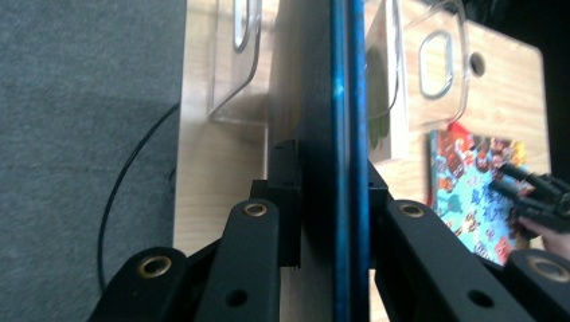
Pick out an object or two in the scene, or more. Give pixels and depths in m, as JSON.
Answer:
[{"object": "blue book", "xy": [336, 134], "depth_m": 0.069}]

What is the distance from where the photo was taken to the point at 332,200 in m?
0.068

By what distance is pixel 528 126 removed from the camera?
25.23 inches

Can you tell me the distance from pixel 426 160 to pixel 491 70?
28.6cm

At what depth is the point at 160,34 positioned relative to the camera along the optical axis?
0.930 metres

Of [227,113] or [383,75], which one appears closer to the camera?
[383,75]

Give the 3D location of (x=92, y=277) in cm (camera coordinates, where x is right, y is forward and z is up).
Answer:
(-53.1, 79.6, -32.0)

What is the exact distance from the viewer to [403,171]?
1.509 feet

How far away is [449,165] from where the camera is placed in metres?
0.477

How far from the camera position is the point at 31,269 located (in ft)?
2.436

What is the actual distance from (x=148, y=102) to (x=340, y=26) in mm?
944

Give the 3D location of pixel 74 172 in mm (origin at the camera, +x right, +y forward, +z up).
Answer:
(-580, 798, -31)

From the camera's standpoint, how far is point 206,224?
0.321 metres

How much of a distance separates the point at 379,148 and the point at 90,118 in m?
0.833

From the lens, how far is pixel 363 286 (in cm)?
6.5

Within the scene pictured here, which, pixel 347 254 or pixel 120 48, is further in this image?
pixel 120 48

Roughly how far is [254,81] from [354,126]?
0.310 meters

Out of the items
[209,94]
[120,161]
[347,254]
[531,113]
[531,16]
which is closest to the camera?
[347,254]
